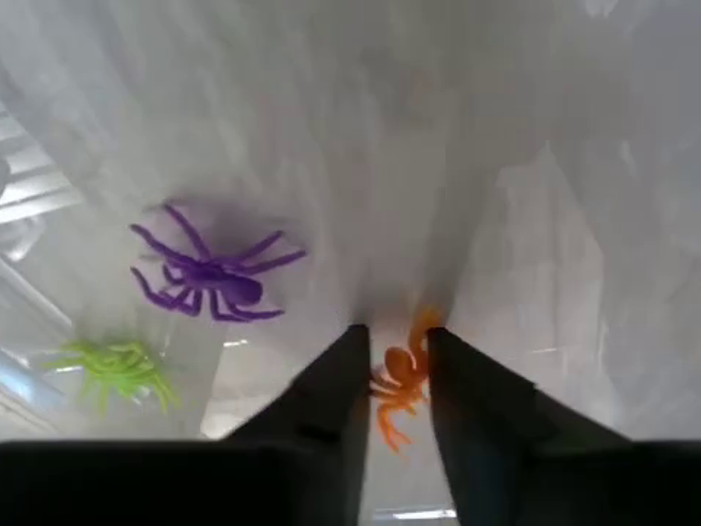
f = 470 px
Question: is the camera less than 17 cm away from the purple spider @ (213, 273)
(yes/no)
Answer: yes

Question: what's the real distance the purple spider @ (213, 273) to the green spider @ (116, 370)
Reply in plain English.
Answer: A straight line from the purple spider @ (213, 273) to the green spider @ (116, 370) would be 5.6 cm long.

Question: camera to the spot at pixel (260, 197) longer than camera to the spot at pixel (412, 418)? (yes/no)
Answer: no

